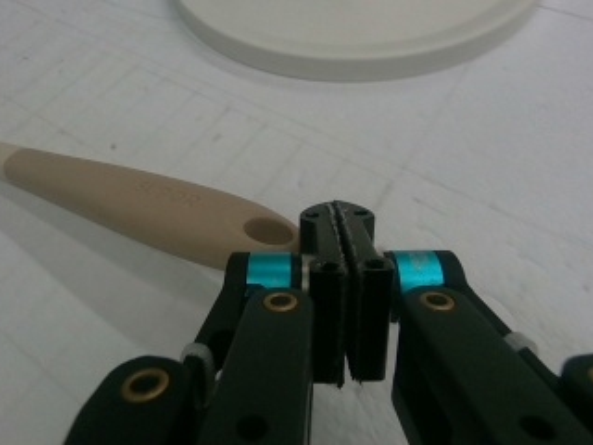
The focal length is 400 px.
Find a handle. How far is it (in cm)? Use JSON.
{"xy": [182, 217], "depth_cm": 12.3}
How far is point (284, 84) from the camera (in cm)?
18.3
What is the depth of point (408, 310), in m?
0.069
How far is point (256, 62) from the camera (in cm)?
18.7
